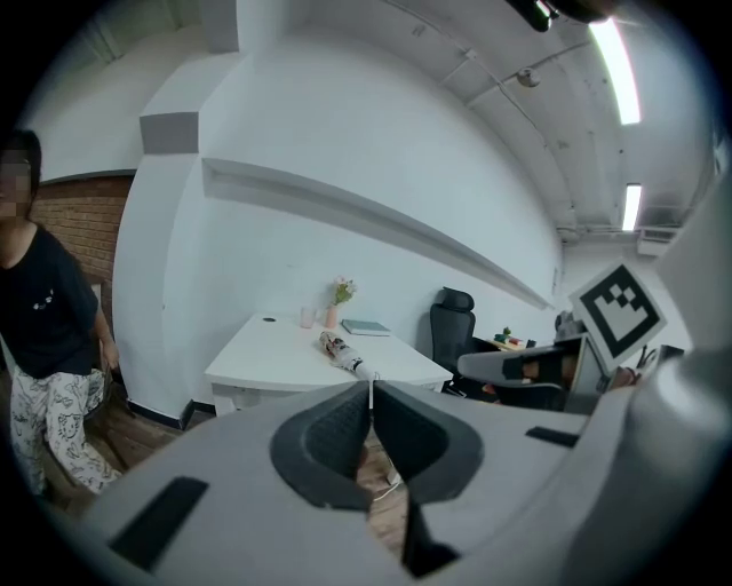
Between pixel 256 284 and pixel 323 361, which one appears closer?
pixel 323 361

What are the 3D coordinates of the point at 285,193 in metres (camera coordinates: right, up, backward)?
(-0.452, 0.549, -0.836)

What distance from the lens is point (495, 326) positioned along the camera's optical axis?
5.780 ft

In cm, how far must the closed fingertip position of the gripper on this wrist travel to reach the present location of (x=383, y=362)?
55.9

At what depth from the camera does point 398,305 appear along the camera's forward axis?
1.184m

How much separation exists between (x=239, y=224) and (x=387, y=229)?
87.8 cm

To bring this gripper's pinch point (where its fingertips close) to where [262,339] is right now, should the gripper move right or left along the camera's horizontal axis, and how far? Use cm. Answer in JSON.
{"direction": "left", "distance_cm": 38.9}

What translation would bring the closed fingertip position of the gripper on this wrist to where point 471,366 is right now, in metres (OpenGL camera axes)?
(0.091, -0.017, -0.030)

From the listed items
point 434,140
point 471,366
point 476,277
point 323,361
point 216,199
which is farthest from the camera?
point 476,277

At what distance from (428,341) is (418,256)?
2.251ft

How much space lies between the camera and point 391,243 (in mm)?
1114

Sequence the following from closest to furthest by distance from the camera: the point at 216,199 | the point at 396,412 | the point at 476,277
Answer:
1. the point at 396,412
2. the point at 216,199
3. the point at 476,277

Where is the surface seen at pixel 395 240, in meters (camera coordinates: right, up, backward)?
(0.192, 0.344, -1.121)

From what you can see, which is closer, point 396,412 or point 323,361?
point 396,412

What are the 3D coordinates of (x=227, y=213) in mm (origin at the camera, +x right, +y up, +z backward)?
(-751, 425, -733)

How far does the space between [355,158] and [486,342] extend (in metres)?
1.816

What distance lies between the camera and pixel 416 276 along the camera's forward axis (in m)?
1.218

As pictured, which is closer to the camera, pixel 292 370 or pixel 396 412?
pixel 396 412

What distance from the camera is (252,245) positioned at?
80.8cm

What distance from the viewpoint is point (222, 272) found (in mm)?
761

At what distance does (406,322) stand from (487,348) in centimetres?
93.0

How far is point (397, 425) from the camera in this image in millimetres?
77

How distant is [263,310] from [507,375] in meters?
1.019

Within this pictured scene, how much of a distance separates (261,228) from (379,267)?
0.730 m

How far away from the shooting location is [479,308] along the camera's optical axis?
157.2 centimetres

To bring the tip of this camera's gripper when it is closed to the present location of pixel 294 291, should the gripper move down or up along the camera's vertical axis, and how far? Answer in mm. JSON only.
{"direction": "up", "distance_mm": 58}

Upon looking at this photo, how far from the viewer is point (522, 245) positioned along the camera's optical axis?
1621mm
